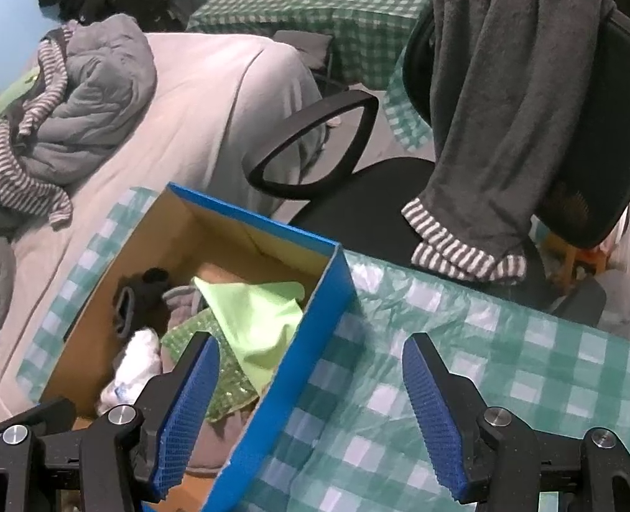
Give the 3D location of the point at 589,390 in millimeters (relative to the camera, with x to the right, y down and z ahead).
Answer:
(294, 146, 315)

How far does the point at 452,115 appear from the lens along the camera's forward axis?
60.1cm

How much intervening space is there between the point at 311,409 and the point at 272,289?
0.146m

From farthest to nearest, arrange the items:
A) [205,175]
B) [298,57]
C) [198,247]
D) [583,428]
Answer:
[298,57]
[205,175]
[198,247]
[583,428]

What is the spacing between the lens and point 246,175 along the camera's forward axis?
0.655m

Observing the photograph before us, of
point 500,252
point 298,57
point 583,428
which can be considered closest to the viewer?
point 583,428

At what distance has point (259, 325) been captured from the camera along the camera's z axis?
41.2 cm

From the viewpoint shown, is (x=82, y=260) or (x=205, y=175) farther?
(x=205, y=175)

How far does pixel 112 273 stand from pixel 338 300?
24.9 cm

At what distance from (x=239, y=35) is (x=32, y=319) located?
45.60 inches

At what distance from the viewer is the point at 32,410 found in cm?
12.5

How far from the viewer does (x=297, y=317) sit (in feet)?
1.333

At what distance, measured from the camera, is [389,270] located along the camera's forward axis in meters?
0.429

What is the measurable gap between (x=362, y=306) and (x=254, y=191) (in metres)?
0.873

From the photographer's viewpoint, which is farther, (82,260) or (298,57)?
(298,57)

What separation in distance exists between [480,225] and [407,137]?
2.865ft

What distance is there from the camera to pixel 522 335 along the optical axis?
1.188 ft

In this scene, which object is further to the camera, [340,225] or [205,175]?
[205,175]

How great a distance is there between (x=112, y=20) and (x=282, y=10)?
2.367 ft

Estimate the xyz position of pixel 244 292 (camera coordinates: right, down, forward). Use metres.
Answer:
(-0.081, 0.042, 0.435)

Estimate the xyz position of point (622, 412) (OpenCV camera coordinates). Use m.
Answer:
(0.335, 0.174, 0.291)

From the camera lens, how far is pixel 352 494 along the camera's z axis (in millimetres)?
330

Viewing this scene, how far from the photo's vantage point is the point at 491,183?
60.2cm
